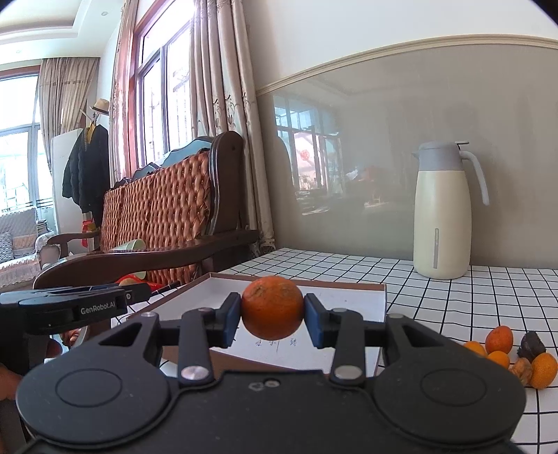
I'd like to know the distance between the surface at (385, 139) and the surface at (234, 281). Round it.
The distance is about 0.50 meters.
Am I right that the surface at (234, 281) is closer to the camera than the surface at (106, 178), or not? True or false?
true
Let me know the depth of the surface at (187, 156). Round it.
The surface at (187, 156) sits about 0.95 meters away.
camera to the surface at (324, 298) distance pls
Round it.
0.41 meters or so.
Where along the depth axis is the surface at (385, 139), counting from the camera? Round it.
Somewhere near 0.59 meters.
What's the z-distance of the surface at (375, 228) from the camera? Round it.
The depth is 0.66 meters.
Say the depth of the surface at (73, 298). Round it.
I'd estimate 0.13 meters.
